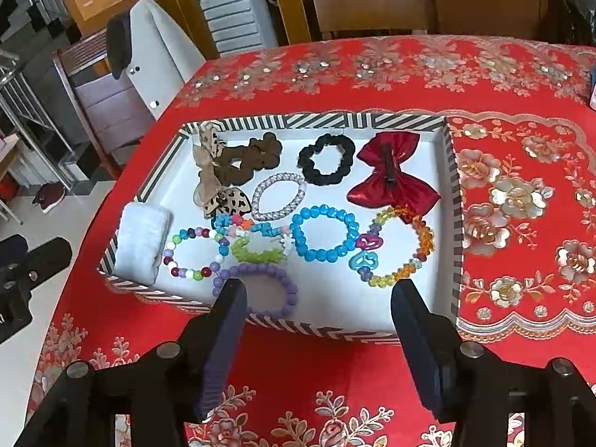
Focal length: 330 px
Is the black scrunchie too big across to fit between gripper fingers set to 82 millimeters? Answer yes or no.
No
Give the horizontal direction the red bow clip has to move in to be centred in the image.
Left
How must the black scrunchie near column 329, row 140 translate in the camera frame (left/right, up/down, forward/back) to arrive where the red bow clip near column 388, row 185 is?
Right 51 millimeters / down 53 millimeters / back 59 millimeters
